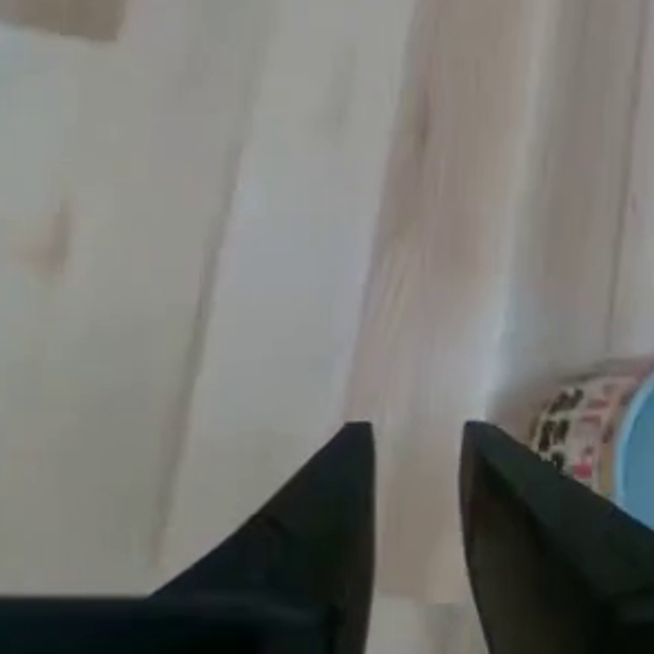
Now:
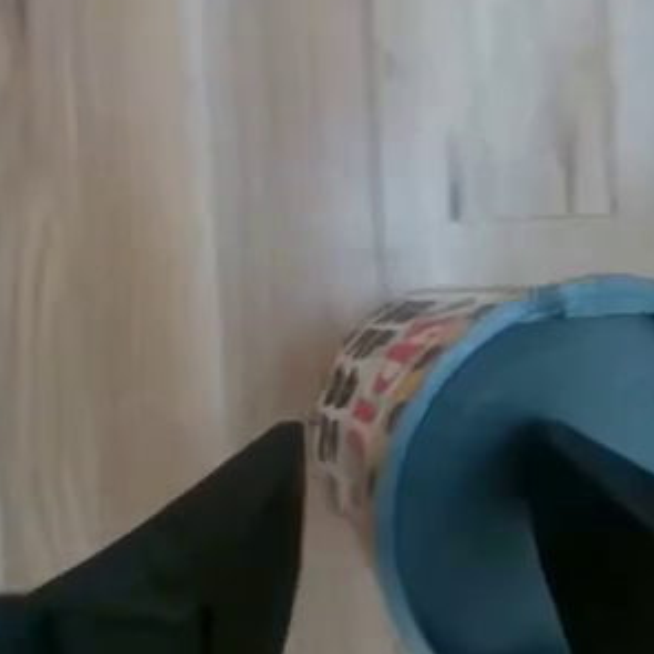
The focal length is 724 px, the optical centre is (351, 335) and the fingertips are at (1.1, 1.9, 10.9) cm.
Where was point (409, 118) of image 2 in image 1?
[641, 239]
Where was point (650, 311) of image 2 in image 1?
out of view
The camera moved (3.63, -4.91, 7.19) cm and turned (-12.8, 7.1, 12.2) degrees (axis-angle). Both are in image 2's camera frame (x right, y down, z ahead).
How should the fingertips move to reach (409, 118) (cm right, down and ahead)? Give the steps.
Same point in image 1: (641, 239)
Lens distortion: small
Corrected for the turn = (641, 239) rotated by (12.8, -7.1, -12.2) degrees = (512, 22)
Disparity in x = 512 − 409 = 103 px
Pixels from centre = 512 − 351 = 161 px
Depth = (focal length × move right − pixels from centre × move ahead) / disparity = (724 × 3.63 − 161 × 7.19) / 103 = (2628.12 − 1157.59) / 103 = 1470.53 / 103 = 14.3 cm
Right of the camera = (x − centre x) × depth / focal length = (409 − 351) × 14.3 / 724 = 1.1 cm
Down from the camera = (y − centre y) × depth / focal length = (118 − 335) × 14.3 / 724 = -4.3 cm
From the fingertips = (right, down, depth) − fingertips = (1.1, -4.3, 14.3) − (1.1, 1.9, 10.9) = (0.0, -6.2, 3.4) cm
Between the fingers? no
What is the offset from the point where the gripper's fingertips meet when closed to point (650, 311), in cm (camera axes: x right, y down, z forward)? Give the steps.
Same point in image 1: out of view, so can't triangulate
Depth ≈ 9.9 cm
Right of the camera = (x − centre x) × depth / focal length = (650 − 351) × 9.9 / 724 = 4.1 cm
Down from the camera = (y − centre y) × depth / focal length = (311 − 335) × 9.9 / 724 = -0.3 cm
From the fingertips = (right, down, depth) − fingertips = (4.1, -0.3, 9.9) − (1.1, 1.9, 10.9) = (3.0, -2.2, -1.0) cm
Between the fingers? no
